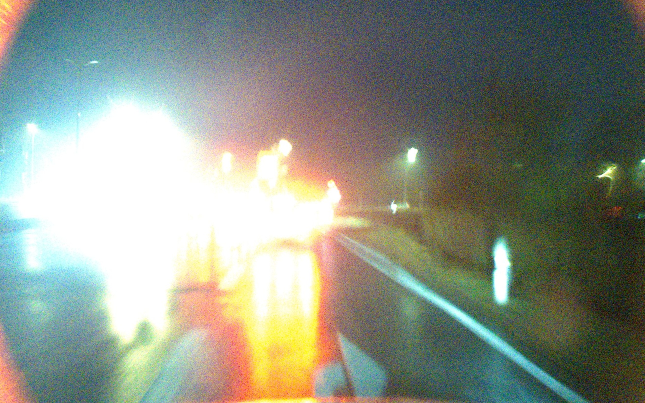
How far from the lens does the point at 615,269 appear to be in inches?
374

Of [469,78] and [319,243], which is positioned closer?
[319,243]

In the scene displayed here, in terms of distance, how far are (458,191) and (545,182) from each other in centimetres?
572

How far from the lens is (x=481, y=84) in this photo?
19.8 m

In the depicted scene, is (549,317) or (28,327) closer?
(28,327)

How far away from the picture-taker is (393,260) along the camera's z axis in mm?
13593

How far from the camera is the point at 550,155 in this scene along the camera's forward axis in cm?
1580

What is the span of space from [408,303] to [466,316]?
114 cm

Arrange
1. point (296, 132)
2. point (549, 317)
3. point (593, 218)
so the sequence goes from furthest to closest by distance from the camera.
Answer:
point (296, 132) > point (593, 218) > point (549, 317)

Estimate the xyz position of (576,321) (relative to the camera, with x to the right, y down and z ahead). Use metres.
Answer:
(3.23, 1.52, 7.03)

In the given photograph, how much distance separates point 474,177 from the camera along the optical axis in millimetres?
18466

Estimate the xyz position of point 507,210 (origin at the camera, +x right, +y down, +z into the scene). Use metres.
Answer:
(4.56, 0.30, 13.74)

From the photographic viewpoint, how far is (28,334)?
596cm

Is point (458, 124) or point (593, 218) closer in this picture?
point (593, 218)

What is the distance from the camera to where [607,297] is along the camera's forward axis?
9406mm

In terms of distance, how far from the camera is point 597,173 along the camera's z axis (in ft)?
33.6

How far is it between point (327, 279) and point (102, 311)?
413cm

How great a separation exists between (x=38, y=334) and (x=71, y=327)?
344 millimetres

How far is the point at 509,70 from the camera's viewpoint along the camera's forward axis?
18231mm

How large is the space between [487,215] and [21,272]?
38.6ft

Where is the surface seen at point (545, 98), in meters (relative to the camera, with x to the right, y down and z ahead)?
(7.35, -3.23, 18.37)

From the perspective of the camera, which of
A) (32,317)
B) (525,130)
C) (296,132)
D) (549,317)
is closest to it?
(32,317)

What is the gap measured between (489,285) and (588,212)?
10.4ft
